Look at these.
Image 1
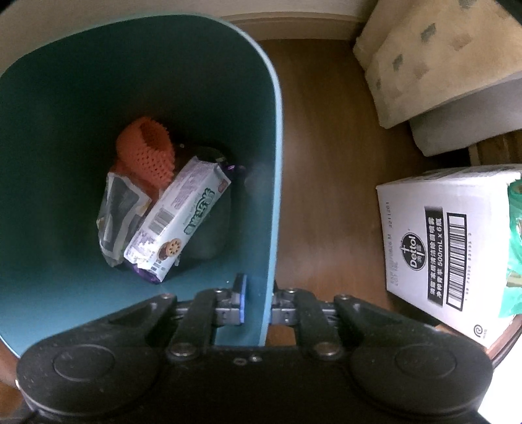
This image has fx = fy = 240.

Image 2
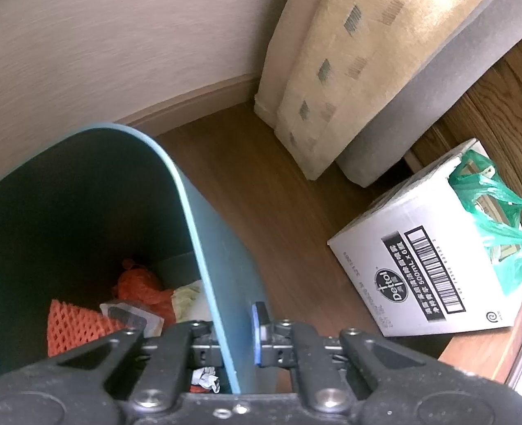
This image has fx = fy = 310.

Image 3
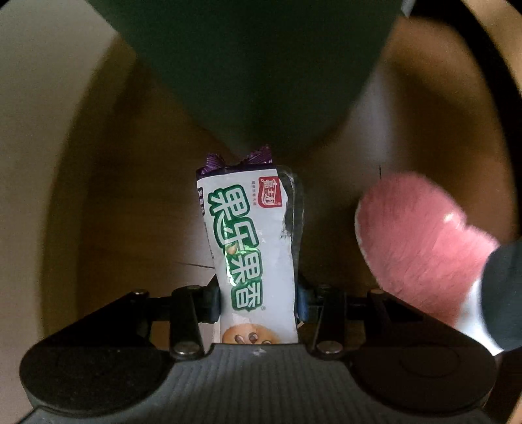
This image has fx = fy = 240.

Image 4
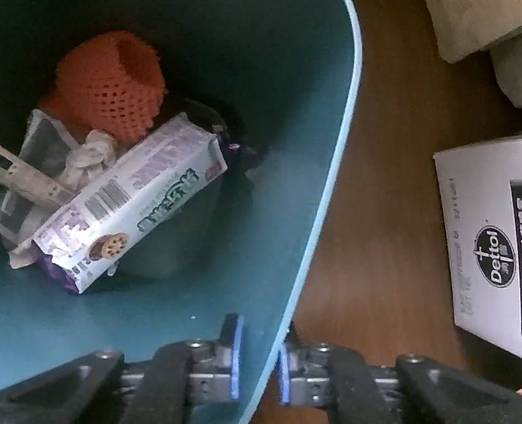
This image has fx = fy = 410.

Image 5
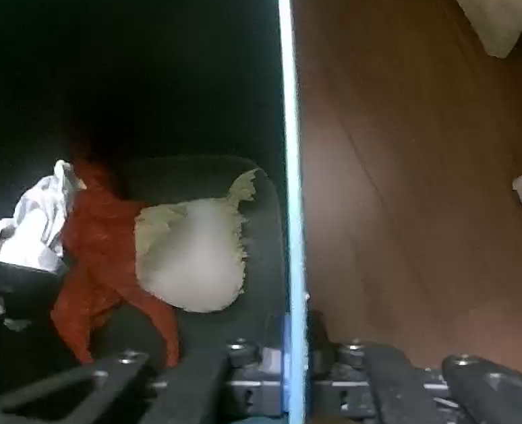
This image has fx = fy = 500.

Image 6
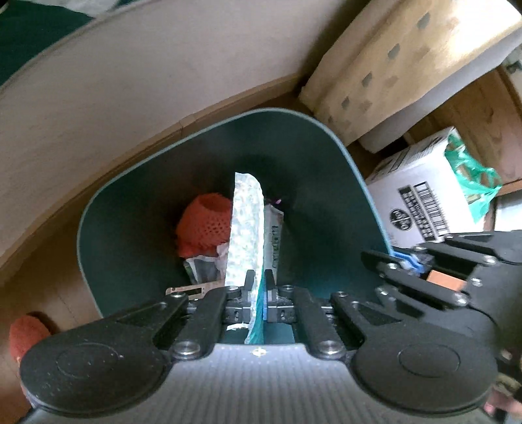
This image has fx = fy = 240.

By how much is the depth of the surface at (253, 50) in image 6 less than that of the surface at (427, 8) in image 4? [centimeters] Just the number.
9.2

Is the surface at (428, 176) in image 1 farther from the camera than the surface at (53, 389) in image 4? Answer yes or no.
Yes

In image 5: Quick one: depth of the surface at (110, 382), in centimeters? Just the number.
7.6

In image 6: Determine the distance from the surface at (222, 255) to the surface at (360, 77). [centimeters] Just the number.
33.1

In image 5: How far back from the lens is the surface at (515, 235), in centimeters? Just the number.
30.4

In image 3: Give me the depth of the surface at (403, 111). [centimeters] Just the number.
25.6

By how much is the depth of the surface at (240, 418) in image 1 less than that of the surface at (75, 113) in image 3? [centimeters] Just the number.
20.2

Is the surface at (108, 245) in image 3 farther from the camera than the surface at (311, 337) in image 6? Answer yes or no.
Yes

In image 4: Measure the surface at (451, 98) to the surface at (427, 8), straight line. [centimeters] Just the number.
9.6

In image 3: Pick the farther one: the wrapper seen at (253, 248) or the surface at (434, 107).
surface at (434, 107)

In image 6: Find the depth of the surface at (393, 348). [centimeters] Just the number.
5.2

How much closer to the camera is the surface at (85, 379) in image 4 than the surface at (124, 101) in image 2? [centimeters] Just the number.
24.0

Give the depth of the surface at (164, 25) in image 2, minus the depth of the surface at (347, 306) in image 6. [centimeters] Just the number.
16.8

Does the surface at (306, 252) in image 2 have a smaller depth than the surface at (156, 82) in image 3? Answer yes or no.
No

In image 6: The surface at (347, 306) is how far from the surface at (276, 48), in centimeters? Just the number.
33.8

